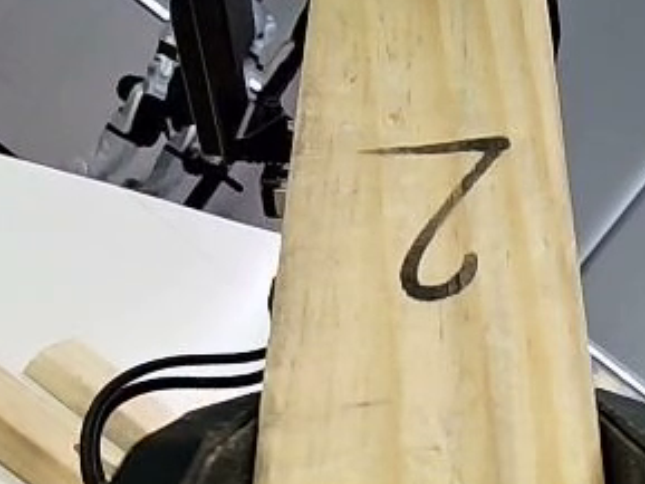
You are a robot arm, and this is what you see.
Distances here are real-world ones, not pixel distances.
Distance between the point at (619, 418) and the point at (599, 456) please
Use a full sentence. Going straight from the point at (619, 418) to the point at (599, 456) covers 6 millimeters.
Distance between the point at (340, 375) and the point at (440, 250) please
Use a full sentence. Going straight from the point at (340, 375) to the point at (440, 250) covers 23 millimeters.
Distance between the point at (300, 380) and the point at (380, 473) please
Use a full sentence. Going straight from the point at (300, 380) to the point at (380, 473) covers 16 millimeters.
If I'm looking through this camera, how far away is the point at (619, 418)? Use a full sentence. The z-distance from the camera to the point at (619, 418) is 73 millimeters.
Are the camera and the point at (300, 380) separated by more than 100 millimeters? Nope
How far off is the point at (440, 250) from whoever took this picture? Use a full sentence. The point at (440, 250) appears at a camera distance of 93 millimeters.
How far into the scene is the point at (340, 375), counting from the camera? Use a full sentence. The point at (340, 375) sits 83 millimeters from the camera.
How far into the scene is the point at (599, 456), counting from the camera? Use a full sentence. From the look of it, the point at (599, 456) is 71 millimeters from the camera.
